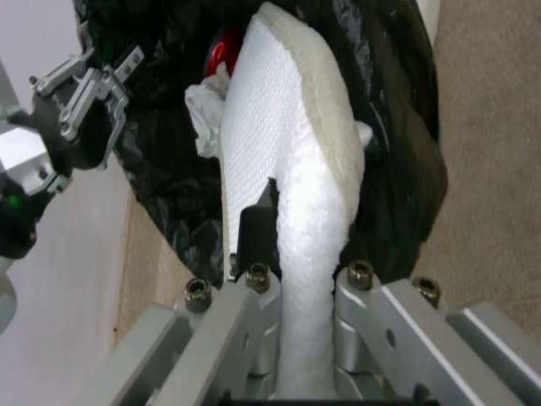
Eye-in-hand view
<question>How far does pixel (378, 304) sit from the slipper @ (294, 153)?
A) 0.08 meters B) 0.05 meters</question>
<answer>B)</answer>
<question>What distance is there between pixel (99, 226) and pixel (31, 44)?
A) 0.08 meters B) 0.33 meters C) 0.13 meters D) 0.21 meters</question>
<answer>B)</answer>
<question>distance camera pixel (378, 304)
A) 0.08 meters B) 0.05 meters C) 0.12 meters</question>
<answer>A)</answer>
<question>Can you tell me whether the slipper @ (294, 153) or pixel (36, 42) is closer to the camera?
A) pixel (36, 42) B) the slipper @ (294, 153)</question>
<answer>B)</answer>
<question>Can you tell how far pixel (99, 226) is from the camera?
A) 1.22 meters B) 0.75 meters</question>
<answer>B)</answer>
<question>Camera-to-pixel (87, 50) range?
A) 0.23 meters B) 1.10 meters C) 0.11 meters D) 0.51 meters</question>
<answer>A)</answer>
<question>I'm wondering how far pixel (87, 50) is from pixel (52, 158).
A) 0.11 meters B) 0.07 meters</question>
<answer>B)</answer>
